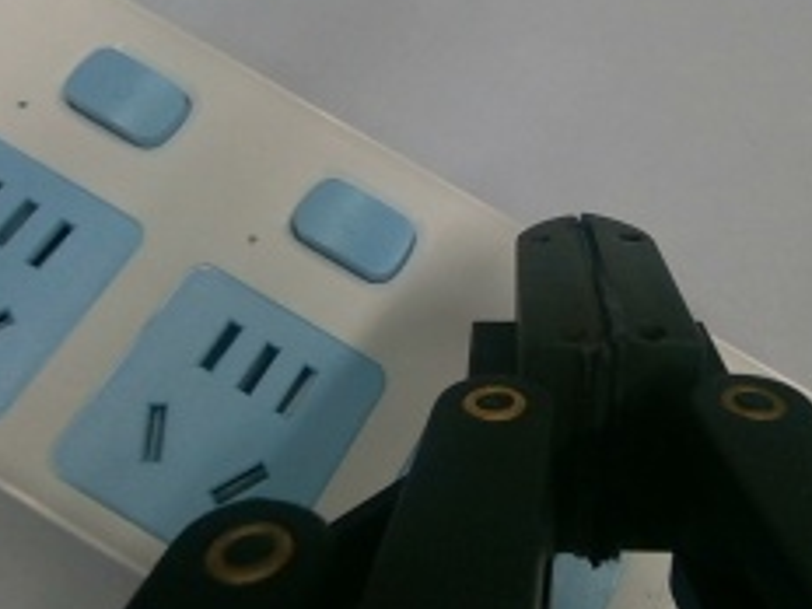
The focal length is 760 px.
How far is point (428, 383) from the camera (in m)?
0.113
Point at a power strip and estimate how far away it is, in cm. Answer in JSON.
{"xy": [117, 274], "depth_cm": 11.1}
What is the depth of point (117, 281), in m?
0.111
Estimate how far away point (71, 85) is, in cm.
11.8
